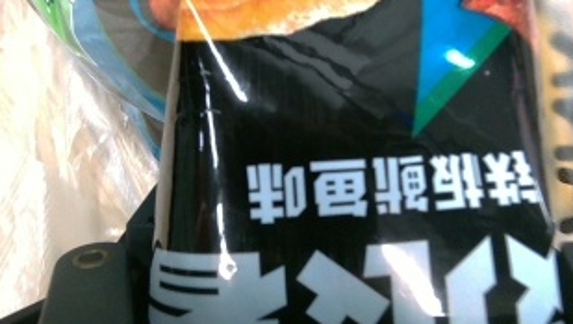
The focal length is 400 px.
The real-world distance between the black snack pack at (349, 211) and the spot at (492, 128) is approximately 0.025 meters.
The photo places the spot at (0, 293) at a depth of 0.142 meters.
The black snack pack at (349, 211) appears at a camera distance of 0.060 meters.
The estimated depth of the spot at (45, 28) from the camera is 0.143 meters.
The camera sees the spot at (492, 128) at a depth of 0.061 meters.
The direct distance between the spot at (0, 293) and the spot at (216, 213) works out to 0.127 meters.
